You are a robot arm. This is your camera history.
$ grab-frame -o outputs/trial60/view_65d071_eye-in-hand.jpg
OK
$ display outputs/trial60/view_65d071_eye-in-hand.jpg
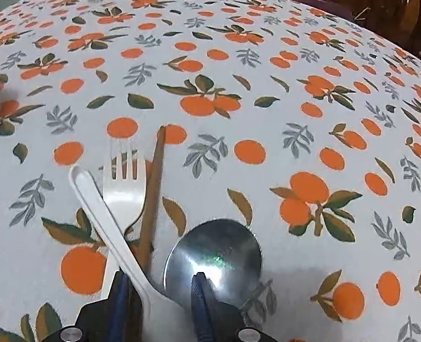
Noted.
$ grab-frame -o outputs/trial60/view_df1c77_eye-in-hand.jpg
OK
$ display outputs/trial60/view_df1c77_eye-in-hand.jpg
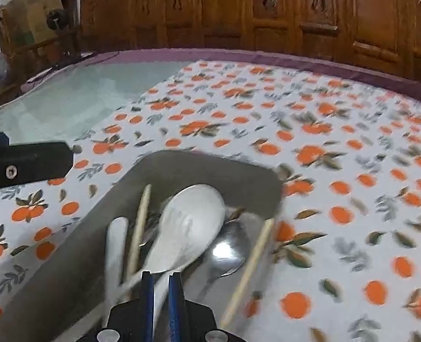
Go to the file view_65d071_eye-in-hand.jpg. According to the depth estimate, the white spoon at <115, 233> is 0.133 metres from the camera.
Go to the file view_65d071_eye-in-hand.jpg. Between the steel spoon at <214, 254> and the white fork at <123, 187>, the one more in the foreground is the steel spoon.
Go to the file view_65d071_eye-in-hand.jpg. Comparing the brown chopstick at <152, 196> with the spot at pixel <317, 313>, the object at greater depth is the brown chopstick at <152, 196>.
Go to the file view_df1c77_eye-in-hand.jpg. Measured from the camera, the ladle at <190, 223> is 0.212 metres away.
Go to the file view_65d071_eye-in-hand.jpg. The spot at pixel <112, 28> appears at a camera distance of 0.300 metres.
